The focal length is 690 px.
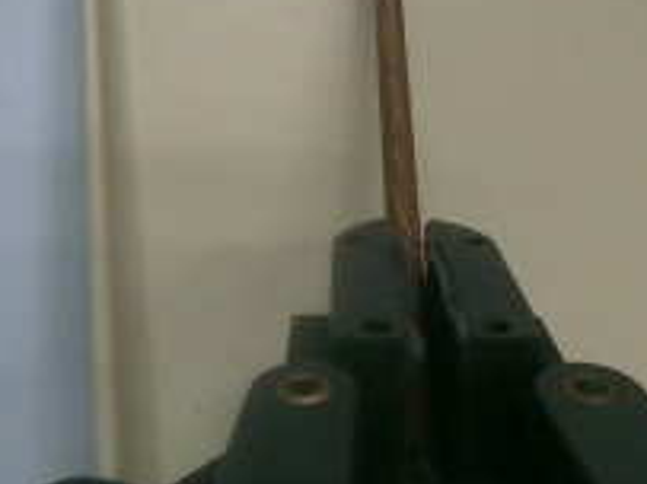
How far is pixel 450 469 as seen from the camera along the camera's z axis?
0.269 feet

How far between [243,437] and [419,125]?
0.124 meters

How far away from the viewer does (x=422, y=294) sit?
0.319ft

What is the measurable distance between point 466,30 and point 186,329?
0.446 feet

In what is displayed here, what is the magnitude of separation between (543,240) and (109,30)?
111 millimetres

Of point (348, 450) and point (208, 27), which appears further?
point (208, 27)

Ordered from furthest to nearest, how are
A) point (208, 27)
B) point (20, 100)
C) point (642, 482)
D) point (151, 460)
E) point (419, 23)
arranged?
point (419, 23) → point (208, 27) → point (20, 100) → point (151, 460) → point (642, 482)

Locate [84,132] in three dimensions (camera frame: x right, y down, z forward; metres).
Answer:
(-0.049, -0.023, 0.143)

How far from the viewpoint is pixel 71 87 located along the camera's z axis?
149 mm

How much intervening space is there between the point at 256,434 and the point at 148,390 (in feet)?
0.173

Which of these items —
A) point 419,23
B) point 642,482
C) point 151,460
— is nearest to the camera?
point 642,482

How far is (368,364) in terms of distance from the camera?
0.076m

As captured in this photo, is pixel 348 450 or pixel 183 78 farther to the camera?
pixel 183 78

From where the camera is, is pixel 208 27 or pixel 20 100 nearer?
pixel 20 100

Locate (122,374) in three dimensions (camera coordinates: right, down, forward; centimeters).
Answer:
(-3.2, 2.1, 11.3)

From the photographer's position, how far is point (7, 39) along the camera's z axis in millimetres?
152

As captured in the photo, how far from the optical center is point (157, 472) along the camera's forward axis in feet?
0.348

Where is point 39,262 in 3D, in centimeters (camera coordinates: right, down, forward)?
(-5.0, 0.4, 12.3)

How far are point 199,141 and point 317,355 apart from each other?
78mm

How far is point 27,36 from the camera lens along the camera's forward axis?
0.505 feet

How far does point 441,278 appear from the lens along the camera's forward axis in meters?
0.089

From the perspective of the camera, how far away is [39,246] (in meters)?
0.124
